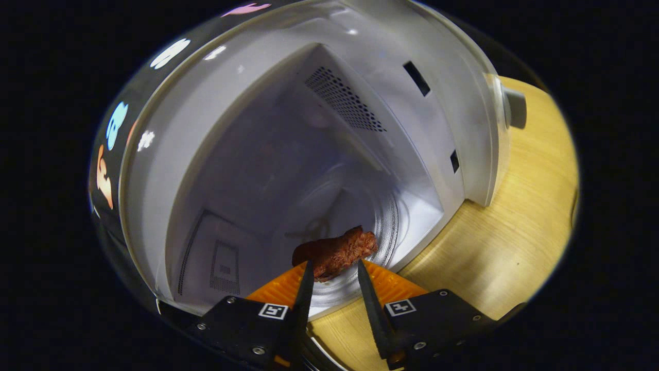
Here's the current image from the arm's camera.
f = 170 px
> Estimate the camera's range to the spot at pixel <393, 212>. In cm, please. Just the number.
19.1
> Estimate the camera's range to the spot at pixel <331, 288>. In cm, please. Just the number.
17.9
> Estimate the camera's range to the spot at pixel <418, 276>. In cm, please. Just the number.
15.5
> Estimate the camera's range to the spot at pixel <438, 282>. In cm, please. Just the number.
13.2
